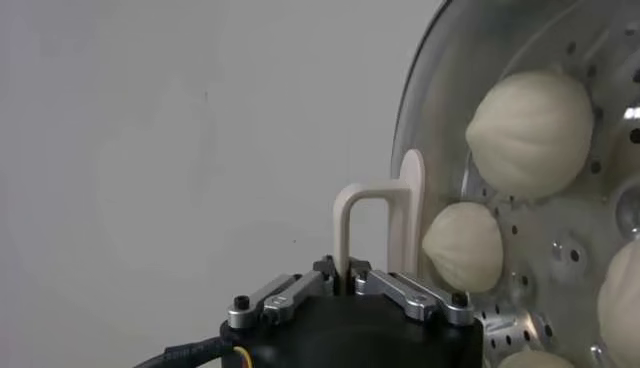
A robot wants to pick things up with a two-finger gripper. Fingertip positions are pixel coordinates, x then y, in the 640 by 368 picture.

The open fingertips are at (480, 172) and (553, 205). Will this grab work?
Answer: No

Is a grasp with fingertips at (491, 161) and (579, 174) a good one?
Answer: Yes

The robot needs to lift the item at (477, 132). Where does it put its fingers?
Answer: [[521, 207], [534, 61]]

